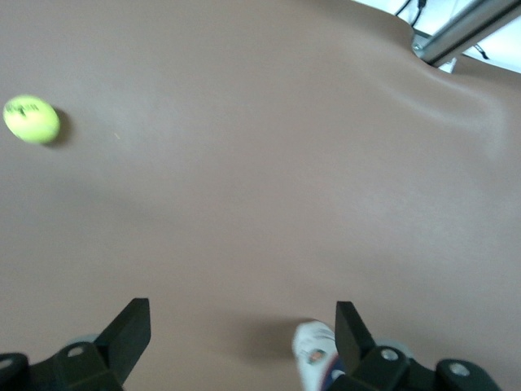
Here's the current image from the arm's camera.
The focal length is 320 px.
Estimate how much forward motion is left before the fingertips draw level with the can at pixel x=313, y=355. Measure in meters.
0.26
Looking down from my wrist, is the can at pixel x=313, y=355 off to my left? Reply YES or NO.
NO
